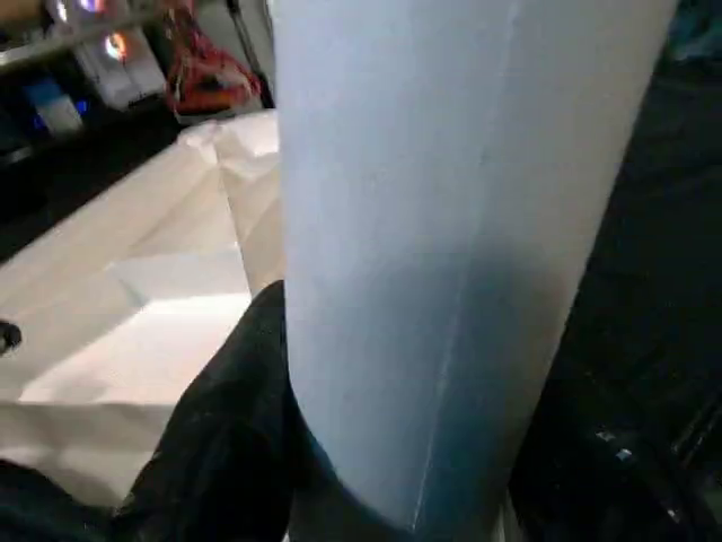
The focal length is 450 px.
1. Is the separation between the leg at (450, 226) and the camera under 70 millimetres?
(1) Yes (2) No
(1)
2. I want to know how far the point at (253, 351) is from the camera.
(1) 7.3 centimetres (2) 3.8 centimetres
(1)
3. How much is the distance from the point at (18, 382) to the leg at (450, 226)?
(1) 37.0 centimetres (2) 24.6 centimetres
(1)
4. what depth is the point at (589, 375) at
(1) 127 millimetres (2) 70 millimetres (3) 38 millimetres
(2)
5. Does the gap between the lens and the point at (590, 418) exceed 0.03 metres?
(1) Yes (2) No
(1)
